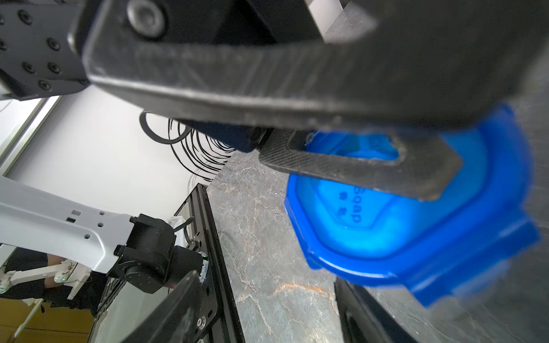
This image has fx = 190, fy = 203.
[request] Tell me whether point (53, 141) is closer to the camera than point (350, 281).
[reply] No.
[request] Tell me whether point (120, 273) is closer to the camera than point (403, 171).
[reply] No.
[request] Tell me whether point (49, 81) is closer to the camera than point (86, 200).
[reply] Yes.
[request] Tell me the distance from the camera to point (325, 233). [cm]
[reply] 8.3
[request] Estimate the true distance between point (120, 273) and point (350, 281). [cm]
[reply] 32.9
